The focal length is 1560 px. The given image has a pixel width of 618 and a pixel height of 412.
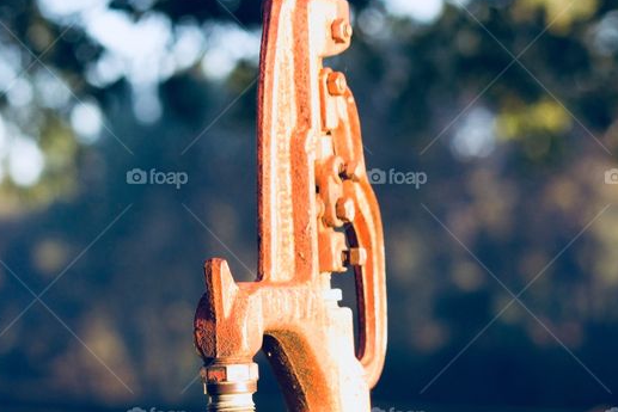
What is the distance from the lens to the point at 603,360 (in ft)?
104

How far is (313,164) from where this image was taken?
3.70 m

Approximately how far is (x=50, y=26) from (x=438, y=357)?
2166 centimetres

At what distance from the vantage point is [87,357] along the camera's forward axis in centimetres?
4053

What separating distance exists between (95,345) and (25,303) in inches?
94.9

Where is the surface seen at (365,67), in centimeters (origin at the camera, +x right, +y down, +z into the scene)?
(45, -112, 1256)

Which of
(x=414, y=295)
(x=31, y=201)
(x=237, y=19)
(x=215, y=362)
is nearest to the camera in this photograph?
(x=215, y=362)

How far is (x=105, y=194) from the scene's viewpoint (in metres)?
44.2

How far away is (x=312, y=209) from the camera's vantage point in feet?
12.1

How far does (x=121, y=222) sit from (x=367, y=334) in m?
37.6

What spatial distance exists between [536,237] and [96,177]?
13322 millimetres

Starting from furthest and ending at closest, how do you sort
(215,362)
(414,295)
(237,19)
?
(414,295) > (237,19) > (215,362)

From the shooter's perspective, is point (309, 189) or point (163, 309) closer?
point (309, 189)

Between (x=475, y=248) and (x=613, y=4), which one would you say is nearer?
(x=613, y=4)

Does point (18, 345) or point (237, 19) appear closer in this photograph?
point (237, 19)

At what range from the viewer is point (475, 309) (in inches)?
1301

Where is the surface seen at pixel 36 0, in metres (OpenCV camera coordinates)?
(-1.95, -1.47, 11.26)

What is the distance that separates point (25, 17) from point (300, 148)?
795 cm

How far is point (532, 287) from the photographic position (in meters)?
36.5

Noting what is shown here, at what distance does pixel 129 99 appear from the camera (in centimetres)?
1144

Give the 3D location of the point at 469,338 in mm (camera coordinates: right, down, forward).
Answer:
(3249, 2693, 31523)

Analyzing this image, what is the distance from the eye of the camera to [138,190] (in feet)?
139

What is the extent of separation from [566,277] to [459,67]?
25931 millimetres
